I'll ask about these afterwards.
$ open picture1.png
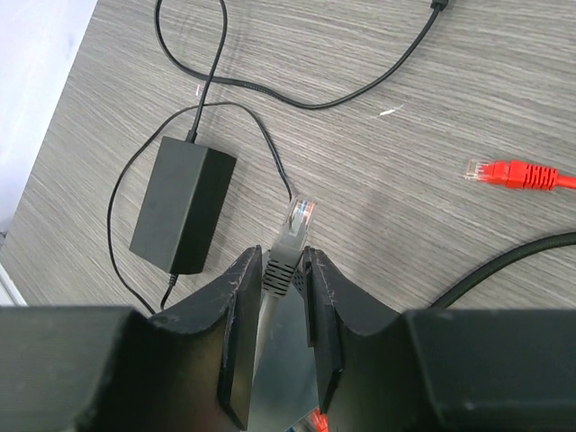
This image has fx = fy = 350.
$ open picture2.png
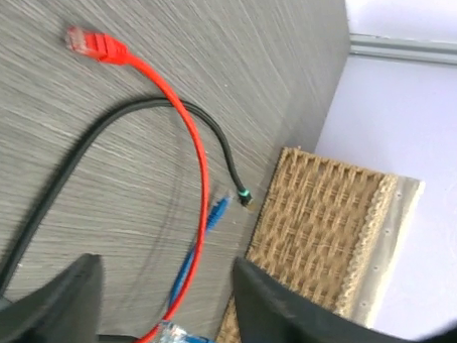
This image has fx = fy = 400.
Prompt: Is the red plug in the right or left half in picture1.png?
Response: Right

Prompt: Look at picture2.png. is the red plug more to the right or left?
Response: Left

